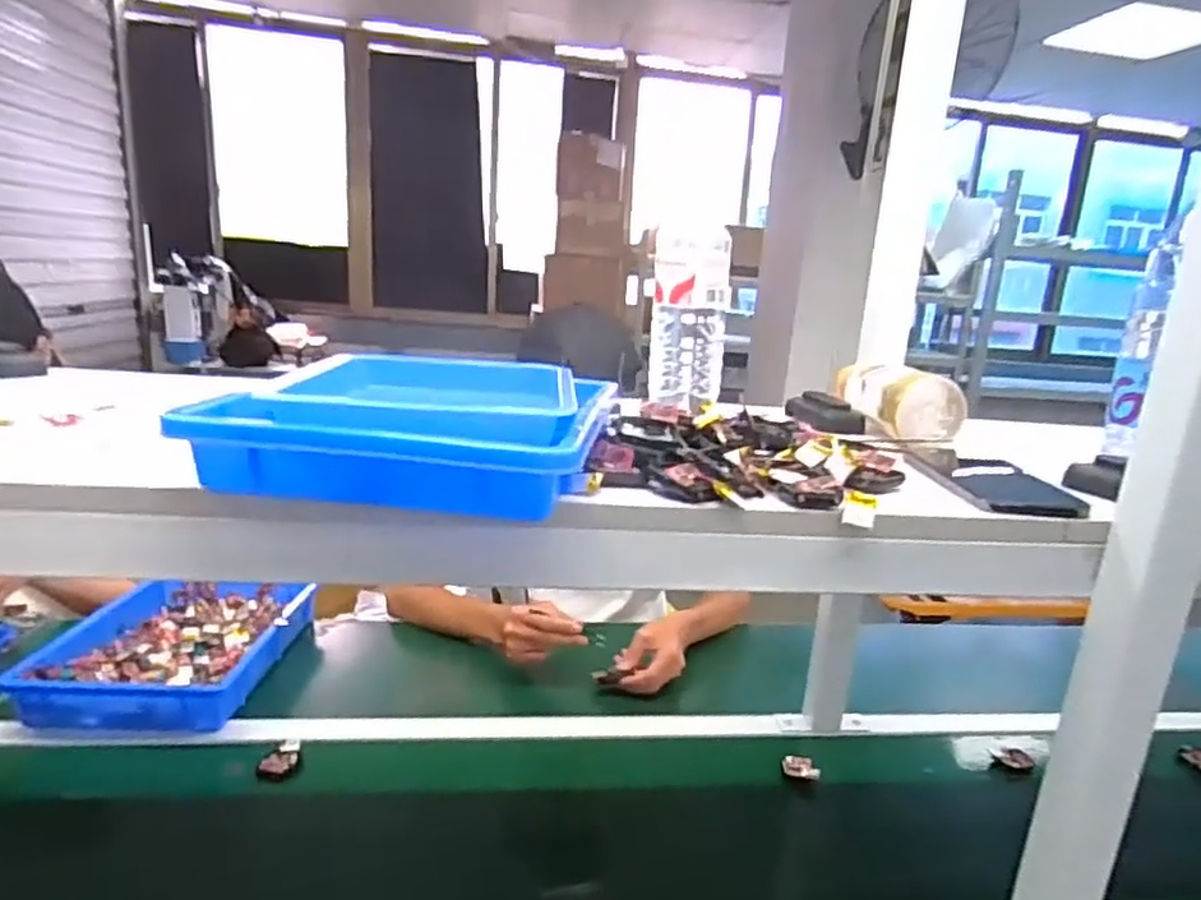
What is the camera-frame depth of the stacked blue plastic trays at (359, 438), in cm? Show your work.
Edges: (161, 418), (591, 455)
Physical size across the line of sight ~ 28.4 cm
Size in pixels = sqrt((591 - 161)**2 + (455 - 418)**2) = 432 px
Focal length ~ 790 px
Depth = focal length * physical size / size in pixels = 790 * 28.4 / 432 = 51.9 cm
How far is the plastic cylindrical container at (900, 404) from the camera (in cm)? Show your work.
Edges: (834, 385), (967, 416)
Physical size across the line of sight ~ 13.3 cm
Size in pixels = sqrt((967 - 834)**2 + (416 - 385)**2) = 137 px
Depth = focal length * physical size / size in pixels = 790 * 13.3 / 137 = 76.7 cm
